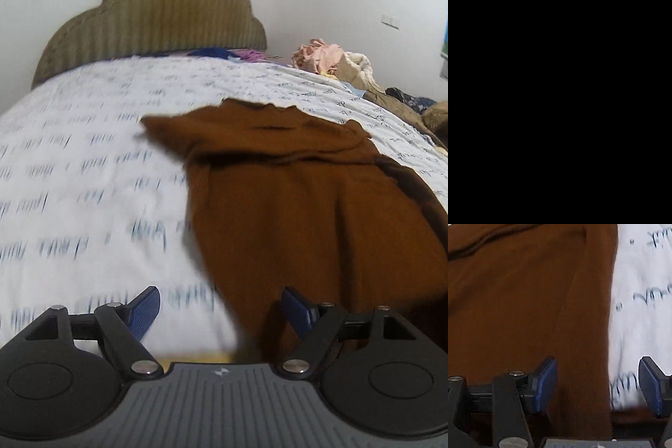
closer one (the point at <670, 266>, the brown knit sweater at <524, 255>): point at <670, 266>
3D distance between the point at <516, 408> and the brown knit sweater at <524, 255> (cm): 25
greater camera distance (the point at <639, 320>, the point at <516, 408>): point at <639, 320>
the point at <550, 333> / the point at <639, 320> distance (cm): 7
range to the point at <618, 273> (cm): 24
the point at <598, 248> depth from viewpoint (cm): 25
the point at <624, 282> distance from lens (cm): 23
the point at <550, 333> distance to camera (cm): 23
